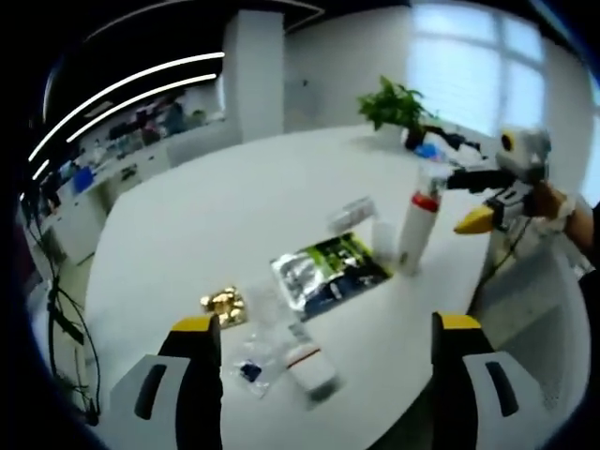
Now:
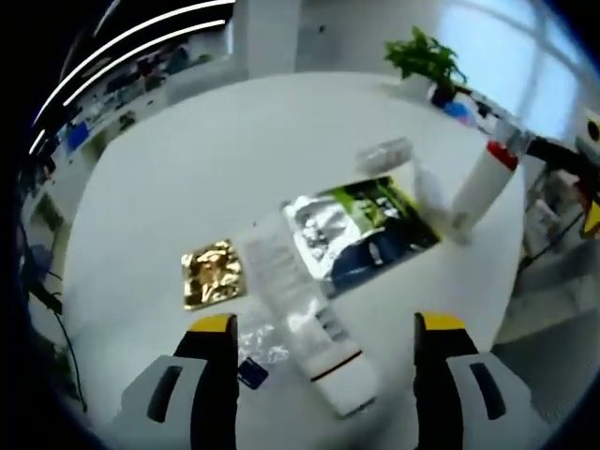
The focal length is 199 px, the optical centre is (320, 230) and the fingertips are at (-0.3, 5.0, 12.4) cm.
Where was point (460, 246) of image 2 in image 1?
[411, 277]
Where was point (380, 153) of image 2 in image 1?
[344, 215]
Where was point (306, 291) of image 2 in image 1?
[286, 316]
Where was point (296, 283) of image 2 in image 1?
[280, 312]
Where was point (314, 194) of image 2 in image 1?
[293, 252]
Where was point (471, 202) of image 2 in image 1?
[409, 243]
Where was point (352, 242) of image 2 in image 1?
[319, 284]
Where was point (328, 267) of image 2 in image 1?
[302, 302]
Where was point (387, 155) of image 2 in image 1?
[351, 214]
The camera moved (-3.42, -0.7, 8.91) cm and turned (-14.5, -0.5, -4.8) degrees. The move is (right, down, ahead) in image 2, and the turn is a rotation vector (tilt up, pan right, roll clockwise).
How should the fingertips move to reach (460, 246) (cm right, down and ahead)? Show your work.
Same point in image 1: (411, 277)
Lens distortion: too large to triangulate
Depth ≈ 20.5 cm
Right of the camera ≈ 17.7 cm
Down from the camera ≈ 1.9 cm
Offset = (right, down, depth) − fingertips = (17.7, 1.9, 20.5) − (-0.3, 5.0, 12.4) = (18.0, -3.1, 8.1) cm
Between the fingers? no
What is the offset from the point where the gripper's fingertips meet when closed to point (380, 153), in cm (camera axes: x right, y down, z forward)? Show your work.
Same point in image 1: (344, 215)
Lens distortion: too large to triangulate
Depth ≈ 26.2 cm
Right of the camera ≈ 8.6 cm
Down from the camera ≈ -11.1 cm
Offset = (right, down, depth) − fingertips = (8.6, -11.1, 26.2) − (-0.3, 5.0, 12.4) = (8.9, -16.1, 13.8) cm
Between the fingers? no
